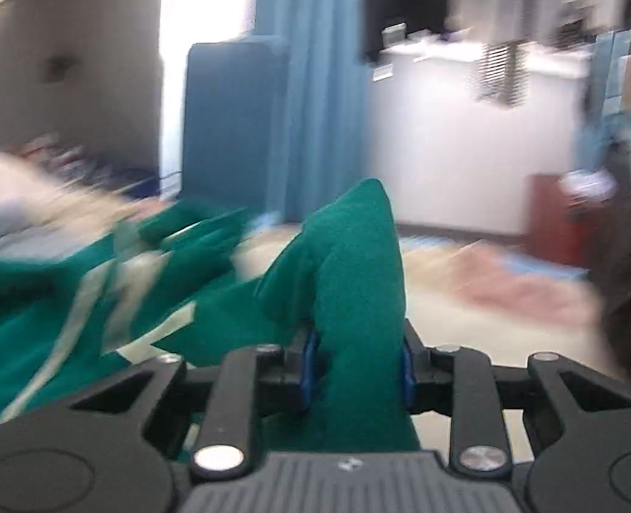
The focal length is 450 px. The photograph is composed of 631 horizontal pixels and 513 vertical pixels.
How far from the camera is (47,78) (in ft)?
4.365

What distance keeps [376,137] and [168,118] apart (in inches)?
47.13

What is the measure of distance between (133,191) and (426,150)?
150.9 centimetres

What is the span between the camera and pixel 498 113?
2111mm

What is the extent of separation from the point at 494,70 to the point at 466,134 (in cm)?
65.0

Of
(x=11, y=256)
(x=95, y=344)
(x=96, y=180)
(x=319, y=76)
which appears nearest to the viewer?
(x=95, y=344)

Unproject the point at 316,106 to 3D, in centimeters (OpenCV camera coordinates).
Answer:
(-0.4, -72.7, 211.1)

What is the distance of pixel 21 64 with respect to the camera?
3.874 feet

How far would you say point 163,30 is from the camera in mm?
1286

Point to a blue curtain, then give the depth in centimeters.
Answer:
[322, 88], 207.8 centimeters

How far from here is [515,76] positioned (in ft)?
4.934

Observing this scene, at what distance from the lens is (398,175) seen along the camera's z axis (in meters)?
2.352

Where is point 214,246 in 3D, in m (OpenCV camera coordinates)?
(-0.129, -0.012, 0.569)

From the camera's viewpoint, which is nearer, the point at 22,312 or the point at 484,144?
the point at 22,312

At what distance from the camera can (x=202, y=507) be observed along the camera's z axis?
5.0 centimetres

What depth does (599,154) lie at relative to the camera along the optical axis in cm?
186.4

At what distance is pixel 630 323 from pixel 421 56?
201.7 cm

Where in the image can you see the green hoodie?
(345, 258)

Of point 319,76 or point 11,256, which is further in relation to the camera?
point 319,76
